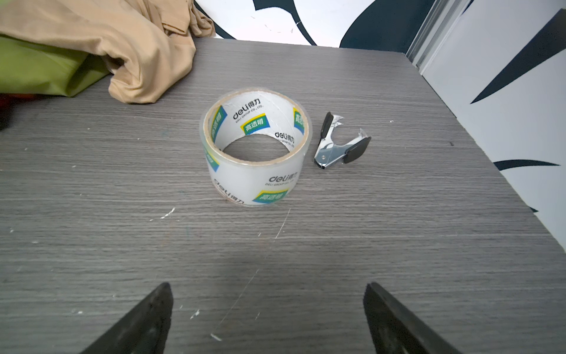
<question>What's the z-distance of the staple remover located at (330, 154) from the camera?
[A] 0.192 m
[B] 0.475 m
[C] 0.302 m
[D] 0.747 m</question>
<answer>A</answer>
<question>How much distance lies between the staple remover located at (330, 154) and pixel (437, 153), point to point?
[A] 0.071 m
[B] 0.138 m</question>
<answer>B</answer>
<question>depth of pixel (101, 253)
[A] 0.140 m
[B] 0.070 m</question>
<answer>A</answer>
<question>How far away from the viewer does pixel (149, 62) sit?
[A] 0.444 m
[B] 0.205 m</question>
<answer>B</answer>
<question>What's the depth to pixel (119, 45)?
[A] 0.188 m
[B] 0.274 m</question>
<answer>A</answer>
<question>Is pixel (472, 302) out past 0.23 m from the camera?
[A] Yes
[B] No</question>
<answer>B</answer>
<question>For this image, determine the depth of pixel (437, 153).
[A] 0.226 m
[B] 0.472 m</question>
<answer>A</answer>
